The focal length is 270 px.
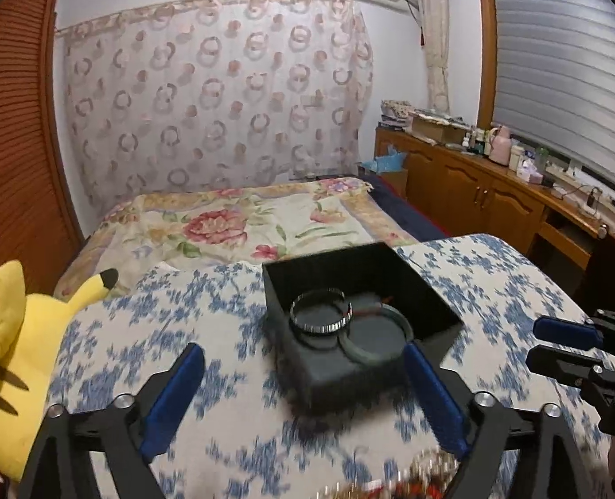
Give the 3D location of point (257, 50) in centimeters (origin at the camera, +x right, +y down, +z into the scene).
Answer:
(-34.1, -141.6, 152.2)

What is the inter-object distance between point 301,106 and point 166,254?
1.532 m

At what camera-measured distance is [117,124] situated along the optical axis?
1424mm

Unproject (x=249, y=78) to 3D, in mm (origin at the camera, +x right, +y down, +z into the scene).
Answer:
(-398, -1212, 1622)

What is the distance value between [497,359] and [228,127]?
1987mm

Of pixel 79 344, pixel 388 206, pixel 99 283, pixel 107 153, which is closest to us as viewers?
pixel 79 344

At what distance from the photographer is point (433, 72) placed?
1.636 meters

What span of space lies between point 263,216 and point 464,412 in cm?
107.6

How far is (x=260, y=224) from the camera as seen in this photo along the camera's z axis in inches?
40.95

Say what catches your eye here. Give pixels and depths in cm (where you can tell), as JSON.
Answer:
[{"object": "yellow plush toy", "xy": [17, 359]}, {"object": "clear bangle", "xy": [321, 317]}, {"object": "flowered cover", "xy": [239, 226], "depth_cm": 101.8}, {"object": "grey-green bangle", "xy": [378, 335]}, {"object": "black open box", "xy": [305, 368], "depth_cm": 15.1}, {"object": "cluttered wooden cabinet", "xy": [482, 178], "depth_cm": 124.9}]

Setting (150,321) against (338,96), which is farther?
(338,96)

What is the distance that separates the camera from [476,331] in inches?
9.51

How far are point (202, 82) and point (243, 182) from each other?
0.852m

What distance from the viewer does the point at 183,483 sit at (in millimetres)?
119

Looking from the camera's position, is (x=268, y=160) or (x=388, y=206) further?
(x=268, y=160)

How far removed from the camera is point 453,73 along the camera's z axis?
5.189 feet

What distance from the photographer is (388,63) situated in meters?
1.816

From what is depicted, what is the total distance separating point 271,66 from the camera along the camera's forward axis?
5.302 feet
